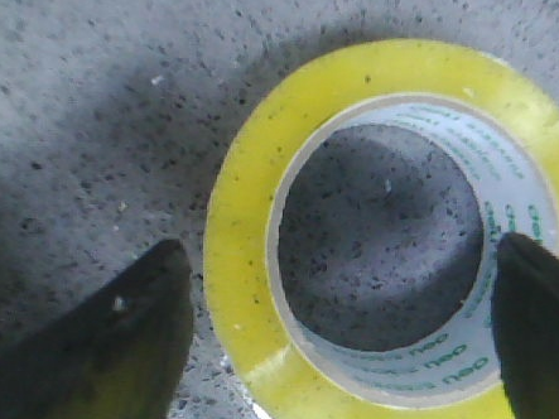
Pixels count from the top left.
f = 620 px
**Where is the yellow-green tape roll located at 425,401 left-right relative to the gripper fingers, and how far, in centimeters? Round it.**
The TCP must translate sideways to align with the yellow-green tape roll located at 425,401, by 2 centimeters right.

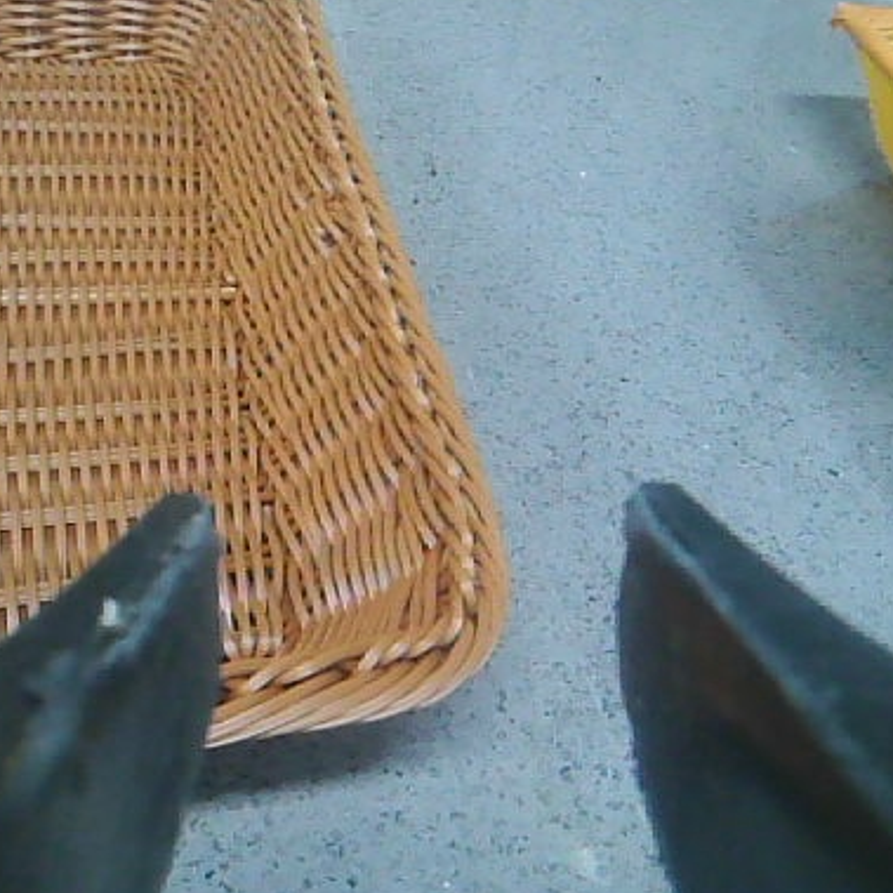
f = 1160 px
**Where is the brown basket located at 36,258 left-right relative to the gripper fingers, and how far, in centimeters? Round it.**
The TCP must translate sideways to align with the brown basket located at 36,258, by 12 centimeters left.

